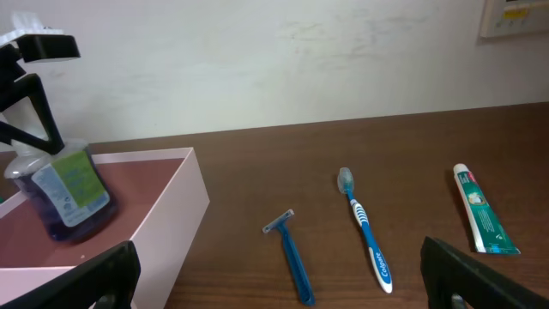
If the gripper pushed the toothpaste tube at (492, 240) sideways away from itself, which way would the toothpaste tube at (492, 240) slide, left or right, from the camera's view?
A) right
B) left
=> A
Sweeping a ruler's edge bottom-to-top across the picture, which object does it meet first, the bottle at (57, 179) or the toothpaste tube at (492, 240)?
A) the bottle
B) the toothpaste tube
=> B
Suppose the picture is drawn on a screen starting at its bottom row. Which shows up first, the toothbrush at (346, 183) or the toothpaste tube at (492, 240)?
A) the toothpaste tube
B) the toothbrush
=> A
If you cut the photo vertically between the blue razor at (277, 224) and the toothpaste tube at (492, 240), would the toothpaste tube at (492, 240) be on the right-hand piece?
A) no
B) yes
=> B
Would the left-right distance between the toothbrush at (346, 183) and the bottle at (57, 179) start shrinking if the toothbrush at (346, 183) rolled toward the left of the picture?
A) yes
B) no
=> A
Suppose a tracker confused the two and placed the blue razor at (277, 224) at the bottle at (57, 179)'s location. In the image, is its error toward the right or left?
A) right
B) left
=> B
